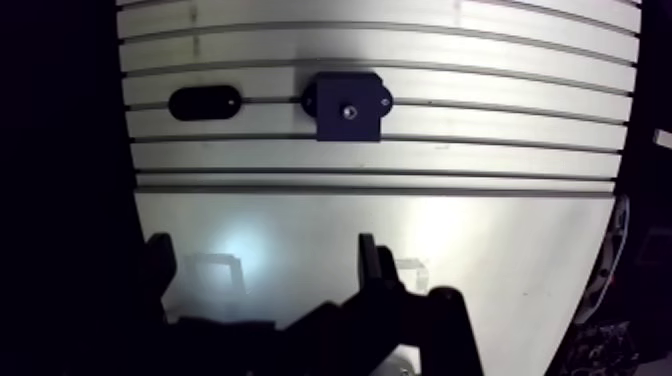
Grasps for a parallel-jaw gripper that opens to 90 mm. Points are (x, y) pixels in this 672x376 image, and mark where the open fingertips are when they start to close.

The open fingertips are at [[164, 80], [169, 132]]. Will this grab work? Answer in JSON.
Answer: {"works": false, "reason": "slips"}

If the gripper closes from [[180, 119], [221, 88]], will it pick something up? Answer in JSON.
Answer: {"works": false, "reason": "finger_hits_object"}

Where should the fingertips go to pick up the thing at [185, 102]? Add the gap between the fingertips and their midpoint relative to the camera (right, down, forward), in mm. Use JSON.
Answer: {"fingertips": [[198, 76], [202, 130]], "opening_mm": 75, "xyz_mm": [-179, -128, 488]}

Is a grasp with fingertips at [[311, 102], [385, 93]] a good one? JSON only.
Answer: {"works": true}

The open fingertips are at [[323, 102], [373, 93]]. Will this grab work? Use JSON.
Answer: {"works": false, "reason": "too_narrow"}

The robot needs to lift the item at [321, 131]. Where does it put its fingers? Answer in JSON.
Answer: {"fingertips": [[311, 106], [386, 107]]}

